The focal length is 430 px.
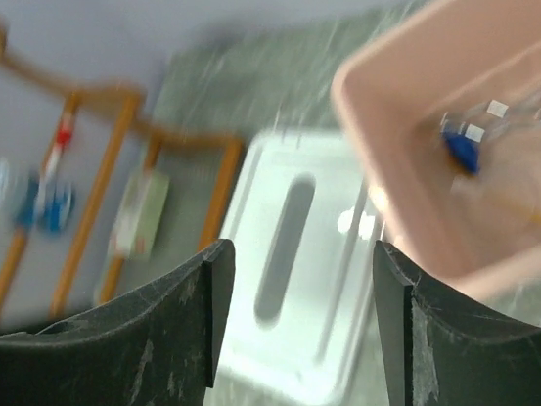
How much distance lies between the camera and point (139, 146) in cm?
68.5

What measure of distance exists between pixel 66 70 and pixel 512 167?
0.63 metres

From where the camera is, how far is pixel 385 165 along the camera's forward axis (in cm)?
31.4

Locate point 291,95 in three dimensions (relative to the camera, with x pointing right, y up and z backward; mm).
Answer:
(29, 146, -574)

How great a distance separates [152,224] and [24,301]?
0.562 ft

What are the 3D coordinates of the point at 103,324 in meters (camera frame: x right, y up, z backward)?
(-0.030, -0.022, -0.082)

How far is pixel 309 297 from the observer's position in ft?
1.46

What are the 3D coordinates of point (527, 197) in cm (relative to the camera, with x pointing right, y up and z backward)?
(23.0, 0.5, -35.4)

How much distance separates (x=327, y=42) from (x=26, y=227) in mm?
422

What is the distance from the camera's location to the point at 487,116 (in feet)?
1.28

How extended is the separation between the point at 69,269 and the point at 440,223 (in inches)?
14.61

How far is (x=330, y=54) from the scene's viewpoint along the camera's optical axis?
55.7 centimetres

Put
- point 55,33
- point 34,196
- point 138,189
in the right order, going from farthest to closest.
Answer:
point 55,33 → point 138,189 → point 34,196

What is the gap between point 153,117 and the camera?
2.478ft

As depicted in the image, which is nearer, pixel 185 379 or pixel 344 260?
pixel 185 379

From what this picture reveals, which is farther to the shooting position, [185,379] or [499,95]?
[499,95]

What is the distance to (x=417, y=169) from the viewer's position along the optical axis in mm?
400

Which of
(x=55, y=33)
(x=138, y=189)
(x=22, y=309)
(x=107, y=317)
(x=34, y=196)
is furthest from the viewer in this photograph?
(x=55, y=33)

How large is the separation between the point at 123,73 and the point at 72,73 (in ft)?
0.28

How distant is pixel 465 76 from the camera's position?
36.8 centimetres

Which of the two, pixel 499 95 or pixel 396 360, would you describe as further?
pixel 499 95

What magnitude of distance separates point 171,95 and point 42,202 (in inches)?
13.05

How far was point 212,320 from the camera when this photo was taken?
0.12m
